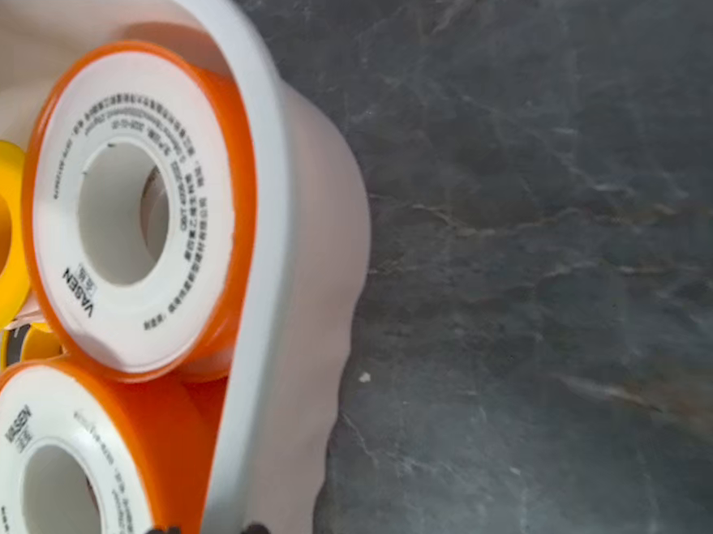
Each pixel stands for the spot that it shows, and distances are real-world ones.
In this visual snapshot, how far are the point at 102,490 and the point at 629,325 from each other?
0.115 metres

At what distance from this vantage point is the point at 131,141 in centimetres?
11.2

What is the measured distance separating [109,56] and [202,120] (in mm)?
31

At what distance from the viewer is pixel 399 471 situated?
14.5 centimetres

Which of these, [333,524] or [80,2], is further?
[333,524]

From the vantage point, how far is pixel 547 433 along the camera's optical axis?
0.435 feet

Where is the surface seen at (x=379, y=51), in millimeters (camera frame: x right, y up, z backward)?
(4, 53, -148)

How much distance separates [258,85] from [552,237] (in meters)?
0.075

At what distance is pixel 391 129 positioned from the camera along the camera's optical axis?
14.6cm

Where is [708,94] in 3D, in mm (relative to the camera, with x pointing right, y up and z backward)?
(62, 31, -123)

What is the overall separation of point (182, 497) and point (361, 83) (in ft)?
0.347

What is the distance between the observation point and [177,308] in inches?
4.31

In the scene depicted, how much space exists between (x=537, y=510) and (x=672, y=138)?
0.075m

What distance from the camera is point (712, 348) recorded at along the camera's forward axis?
0.402ft

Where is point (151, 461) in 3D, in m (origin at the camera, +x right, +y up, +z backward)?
(-0.044, -0.039, -0.111)

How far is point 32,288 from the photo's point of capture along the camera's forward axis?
13.9cm

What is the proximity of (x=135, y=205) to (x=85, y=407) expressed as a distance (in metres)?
0.047

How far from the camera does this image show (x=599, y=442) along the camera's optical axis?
0.129 m

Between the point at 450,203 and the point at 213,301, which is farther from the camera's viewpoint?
the point at 450,203

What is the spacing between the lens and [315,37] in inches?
6.10

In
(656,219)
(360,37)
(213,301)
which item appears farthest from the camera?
(360,37)

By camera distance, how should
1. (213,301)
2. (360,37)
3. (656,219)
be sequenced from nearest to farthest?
(213,301)
(656,219)
(360,37)
